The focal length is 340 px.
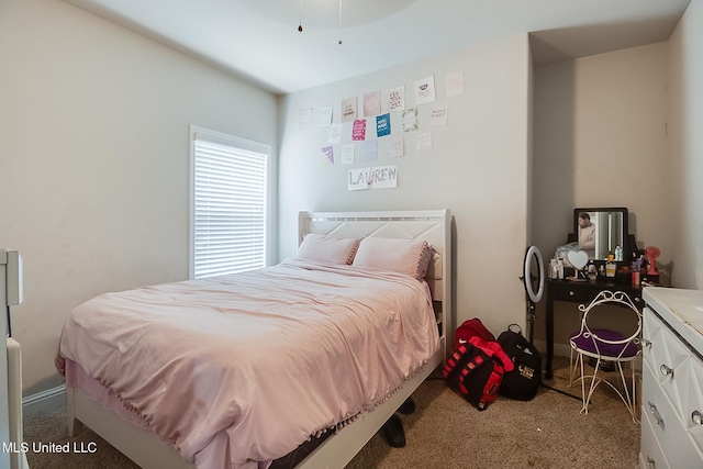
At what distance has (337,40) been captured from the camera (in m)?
2.70

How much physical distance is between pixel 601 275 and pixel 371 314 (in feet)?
6.79

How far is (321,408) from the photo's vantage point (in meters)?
1.25

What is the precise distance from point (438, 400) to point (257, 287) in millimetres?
1400

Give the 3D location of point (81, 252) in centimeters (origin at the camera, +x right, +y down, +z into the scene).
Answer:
(-189, 12, 236)

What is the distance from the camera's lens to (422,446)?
1.75 m

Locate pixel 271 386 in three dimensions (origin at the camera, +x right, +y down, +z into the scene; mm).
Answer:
(-264, 503, 1117)

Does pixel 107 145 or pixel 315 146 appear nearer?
pixel 107 145

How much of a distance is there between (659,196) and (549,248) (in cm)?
86

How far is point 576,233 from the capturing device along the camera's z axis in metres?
2.84

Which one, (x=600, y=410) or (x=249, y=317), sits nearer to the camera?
(x=249, y=317)

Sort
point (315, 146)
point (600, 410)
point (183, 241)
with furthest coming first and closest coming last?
point (315, 146) > point (183, 241) > point (600, 410)

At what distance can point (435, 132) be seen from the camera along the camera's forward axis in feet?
9.72

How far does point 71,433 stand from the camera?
182cm

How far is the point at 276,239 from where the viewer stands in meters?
3.99

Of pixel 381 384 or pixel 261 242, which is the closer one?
pixel 381 384

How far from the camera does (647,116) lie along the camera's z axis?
269cm

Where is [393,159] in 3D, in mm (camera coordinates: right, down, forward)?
(400, -706, 3182)

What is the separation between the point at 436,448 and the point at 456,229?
1.70m

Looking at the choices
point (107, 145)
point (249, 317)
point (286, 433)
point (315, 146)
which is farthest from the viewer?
point (315, 146)

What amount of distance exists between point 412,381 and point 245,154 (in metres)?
2.80

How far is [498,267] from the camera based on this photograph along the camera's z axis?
8.91 feet

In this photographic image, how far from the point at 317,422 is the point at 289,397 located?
158 millimetres
